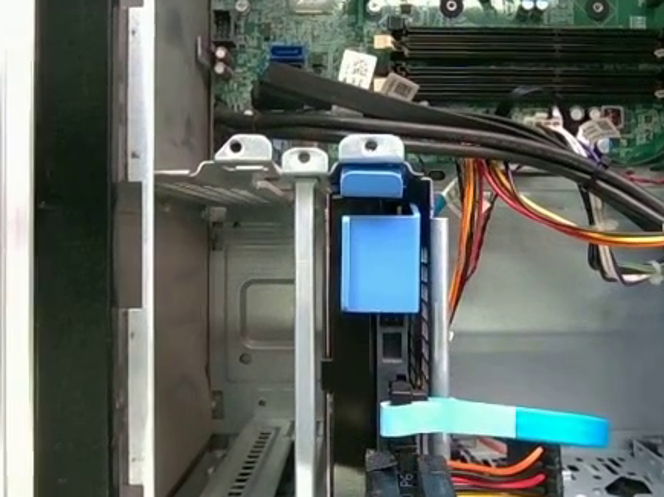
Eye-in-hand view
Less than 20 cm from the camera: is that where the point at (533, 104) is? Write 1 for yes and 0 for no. 0
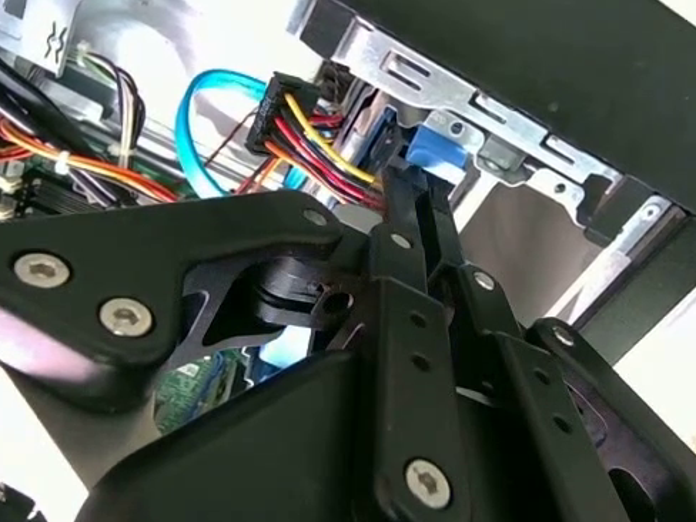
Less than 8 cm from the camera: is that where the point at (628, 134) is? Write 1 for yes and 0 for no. 0
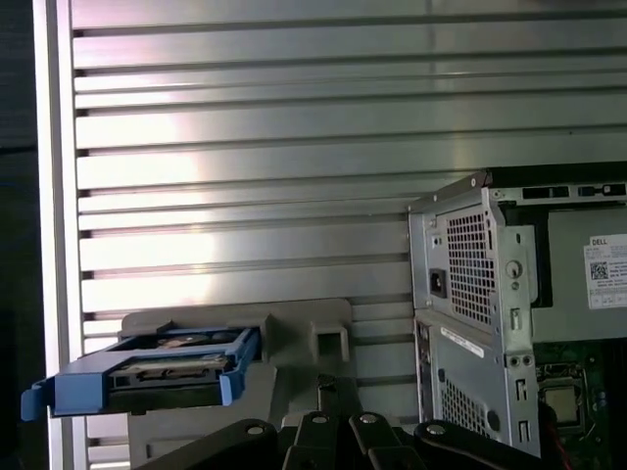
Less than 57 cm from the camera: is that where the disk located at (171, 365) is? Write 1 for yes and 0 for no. 1
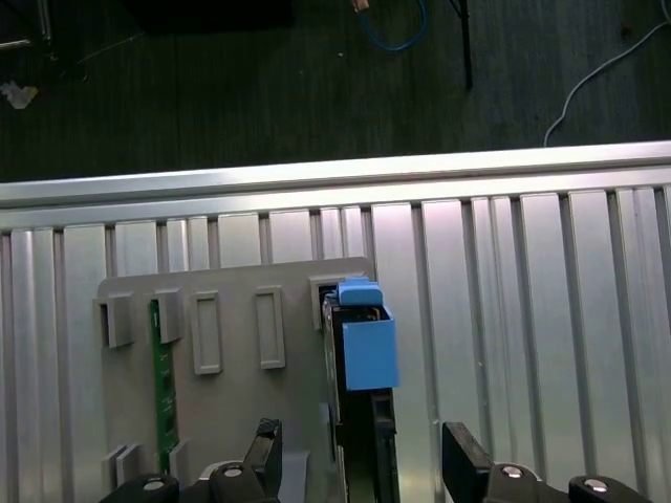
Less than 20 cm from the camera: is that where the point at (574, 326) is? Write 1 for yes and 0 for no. 0
